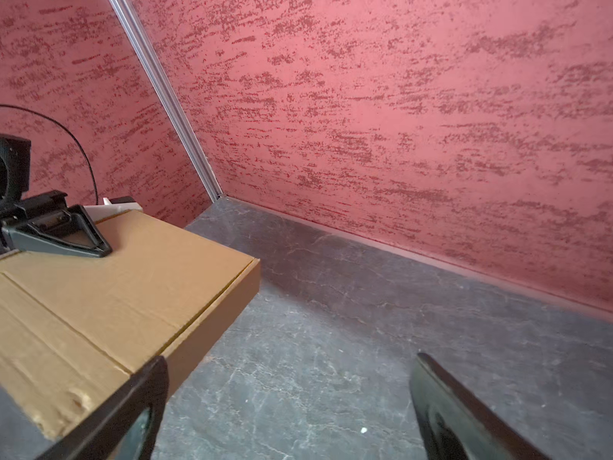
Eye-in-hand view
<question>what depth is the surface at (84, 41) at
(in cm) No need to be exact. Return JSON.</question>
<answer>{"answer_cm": 53}</answer>
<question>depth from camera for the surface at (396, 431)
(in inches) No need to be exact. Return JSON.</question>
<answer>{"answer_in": 13}</answer>
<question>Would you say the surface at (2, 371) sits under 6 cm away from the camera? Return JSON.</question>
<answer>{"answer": false}</answer>
